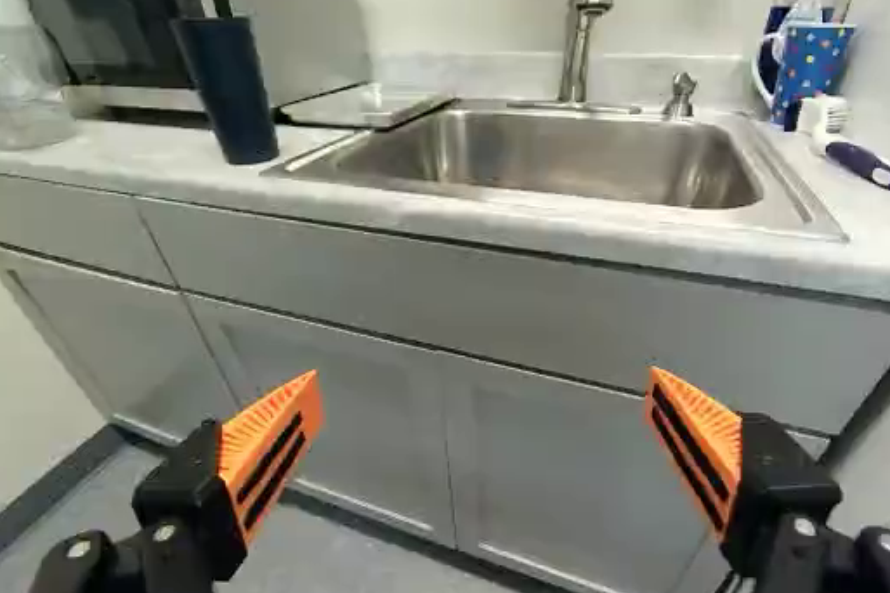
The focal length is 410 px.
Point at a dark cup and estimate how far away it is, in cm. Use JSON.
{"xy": [226, 92], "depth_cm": 50.2}
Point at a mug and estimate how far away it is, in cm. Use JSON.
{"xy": [812, 68], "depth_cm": 60.7}
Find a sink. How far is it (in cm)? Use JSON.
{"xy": [604, 169], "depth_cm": 79.3}
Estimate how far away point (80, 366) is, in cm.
102.8
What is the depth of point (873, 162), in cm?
44.9
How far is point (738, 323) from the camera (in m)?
0.388
